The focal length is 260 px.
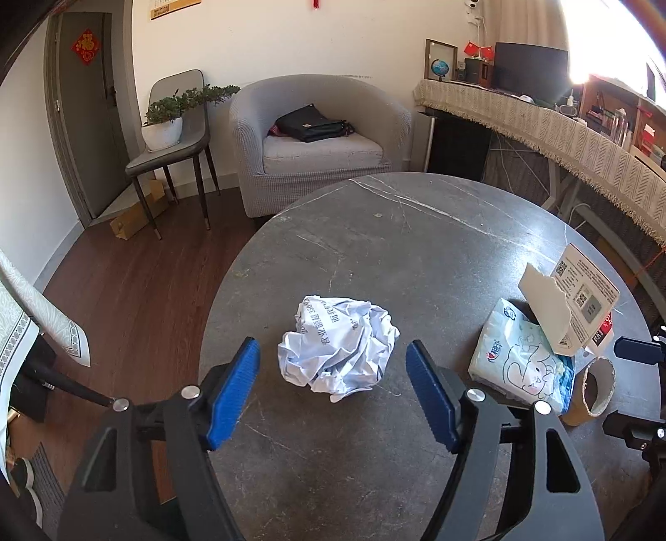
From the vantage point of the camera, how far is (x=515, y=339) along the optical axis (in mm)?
114

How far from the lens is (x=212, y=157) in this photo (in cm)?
131.3

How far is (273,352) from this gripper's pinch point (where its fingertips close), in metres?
0.035

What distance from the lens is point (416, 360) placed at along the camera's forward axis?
0.096 metres

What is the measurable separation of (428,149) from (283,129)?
2.736 feet

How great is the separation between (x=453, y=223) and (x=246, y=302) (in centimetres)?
20.9

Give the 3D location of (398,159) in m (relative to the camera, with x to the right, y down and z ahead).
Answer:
(0.282, -0.487, 0.968)

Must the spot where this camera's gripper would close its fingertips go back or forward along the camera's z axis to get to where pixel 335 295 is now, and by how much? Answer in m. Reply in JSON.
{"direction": "forward", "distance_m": 0.040}

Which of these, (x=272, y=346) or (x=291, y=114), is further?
(x=291, y=114)

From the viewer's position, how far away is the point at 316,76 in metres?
1.074

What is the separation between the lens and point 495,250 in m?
0.208

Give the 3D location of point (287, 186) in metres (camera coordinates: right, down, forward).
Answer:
(-0.169, -0.346, 0.940)

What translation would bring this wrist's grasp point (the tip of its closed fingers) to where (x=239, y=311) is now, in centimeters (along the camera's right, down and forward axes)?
(-6.0, -1.2, 2.9)

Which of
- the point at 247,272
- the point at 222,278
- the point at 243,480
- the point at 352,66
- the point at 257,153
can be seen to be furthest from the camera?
the point at 352,66

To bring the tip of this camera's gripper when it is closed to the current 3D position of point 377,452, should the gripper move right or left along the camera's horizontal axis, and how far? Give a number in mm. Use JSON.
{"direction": "right", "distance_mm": 22}

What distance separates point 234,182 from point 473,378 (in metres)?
1.652

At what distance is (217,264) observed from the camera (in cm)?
97.6

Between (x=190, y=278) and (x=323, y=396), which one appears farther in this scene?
(x=190, y=278)

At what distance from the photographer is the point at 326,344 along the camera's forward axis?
10.9 cm

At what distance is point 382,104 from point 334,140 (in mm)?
264

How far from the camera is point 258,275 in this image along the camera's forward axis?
0.602 feet

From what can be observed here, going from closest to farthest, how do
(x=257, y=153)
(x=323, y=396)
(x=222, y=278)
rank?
(x=323, y=396)
(x=257, y=153)
(x=222, y=278)

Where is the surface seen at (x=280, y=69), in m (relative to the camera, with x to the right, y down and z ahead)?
(-0.278, -1.144, 1.054)

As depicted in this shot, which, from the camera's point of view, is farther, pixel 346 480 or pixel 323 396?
pixel 323 396

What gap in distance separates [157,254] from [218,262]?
1.293 feet

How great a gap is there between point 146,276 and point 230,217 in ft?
1.749

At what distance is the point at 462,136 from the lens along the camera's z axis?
1.219 metres
